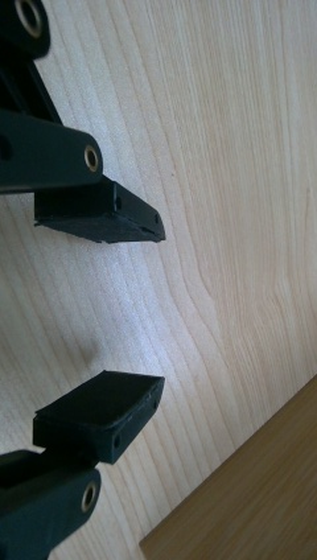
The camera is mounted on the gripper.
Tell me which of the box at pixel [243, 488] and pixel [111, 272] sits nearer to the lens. pixel [111, 272]
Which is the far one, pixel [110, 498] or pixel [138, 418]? pixel [110, 498]
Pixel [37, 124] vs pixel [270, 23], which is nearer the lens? pixel [37, 124]
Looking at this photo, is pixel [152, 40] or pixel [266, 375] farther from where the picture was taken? pixel [266, 375]
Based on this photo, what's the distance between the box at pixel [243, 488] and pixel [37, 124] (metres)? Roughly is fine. 0.17
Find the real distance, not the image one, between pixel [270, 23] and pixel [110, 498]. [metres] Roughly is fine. 0.24
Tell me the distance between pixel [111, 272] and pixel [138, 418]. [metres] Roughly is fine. 0.06
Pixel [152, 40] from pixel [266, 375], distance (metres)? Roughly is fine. 0.18
